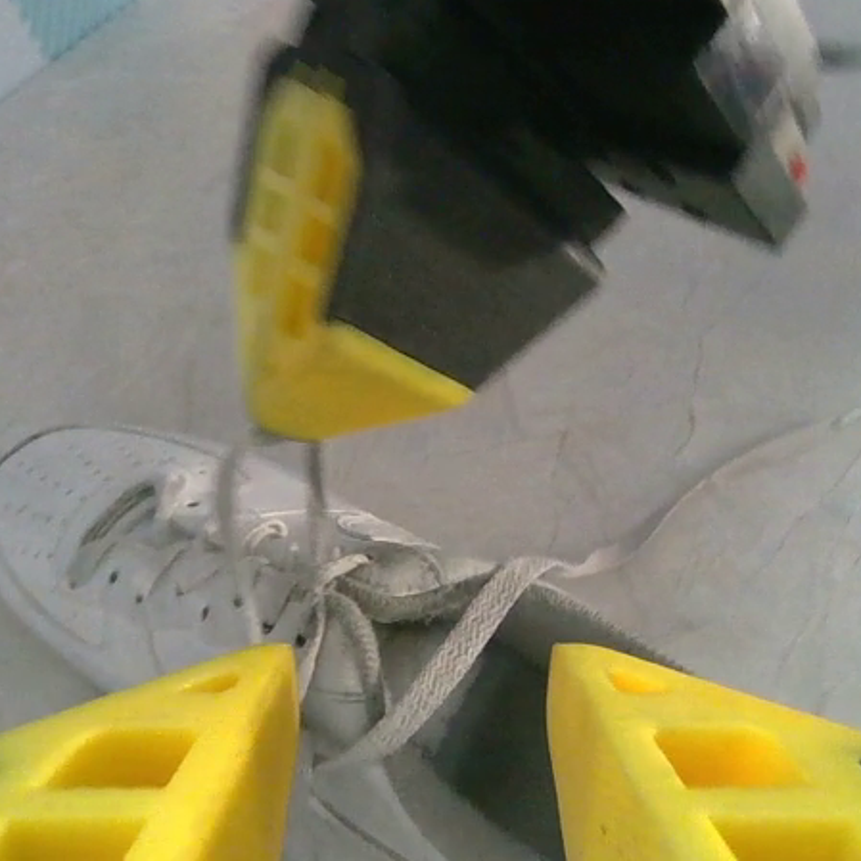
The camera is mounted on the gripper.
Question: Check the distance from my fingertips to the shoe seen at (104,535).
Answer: 16.8cm.

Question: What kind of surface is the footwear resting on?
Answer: It's on a pale grey surface with faint crease-like lines.

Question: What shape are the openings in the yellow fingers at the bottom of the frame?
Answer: The larger openings are roughly four-sided with rounded corners.

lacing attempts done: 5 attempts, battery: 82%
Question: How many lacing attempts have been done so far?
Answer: 5 attempts

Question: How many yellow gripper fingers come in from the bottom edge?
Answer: Two

